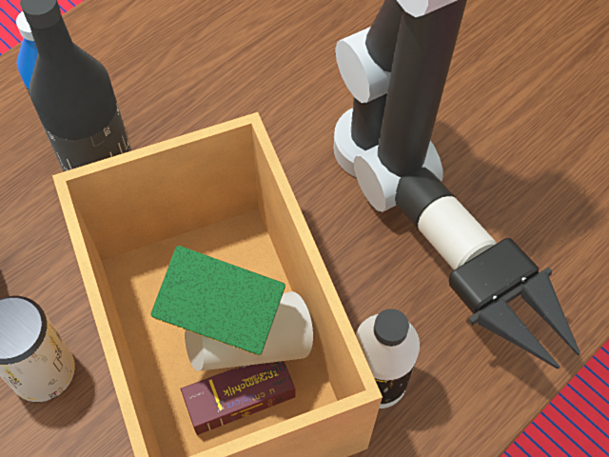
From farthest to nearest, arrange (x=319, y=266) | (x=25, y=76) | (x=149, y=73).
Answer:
(x=149, y=73) → (x=25, y=76) → (x=319, y=266)

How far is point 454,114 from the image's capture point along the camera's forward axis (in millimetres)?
1052

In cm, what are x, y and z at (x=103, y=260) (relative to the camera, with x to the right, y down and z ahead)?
(-21.8, 3.5, 95.5)

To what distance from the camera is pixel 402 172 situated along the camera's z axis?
0.911 metres

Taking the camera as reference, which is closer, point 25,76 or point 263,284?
point 263,284

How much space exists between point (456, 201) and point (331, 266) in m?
0.154

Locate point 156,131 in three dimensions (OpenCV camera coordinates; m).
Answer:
(-0.174, -0.114, 1.038)

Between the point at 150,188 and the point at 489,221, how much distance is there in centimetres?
37.7

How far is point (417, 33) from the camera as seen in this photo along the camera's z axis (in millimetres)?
733

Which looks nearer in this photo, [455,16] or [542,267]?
[455,16]

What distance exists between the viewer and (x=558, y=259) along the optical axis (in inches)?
37.93

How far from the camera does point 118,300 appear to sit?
3.063 ft

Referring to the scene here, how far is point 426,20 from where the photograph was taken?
0.717 meters

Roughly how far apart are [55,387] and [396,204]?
0.393 meters

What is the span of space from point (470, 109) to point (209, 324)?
45.7cm

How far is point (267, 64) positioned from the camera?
42.73 inches

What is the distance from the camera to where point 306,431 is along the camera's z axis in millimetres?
720
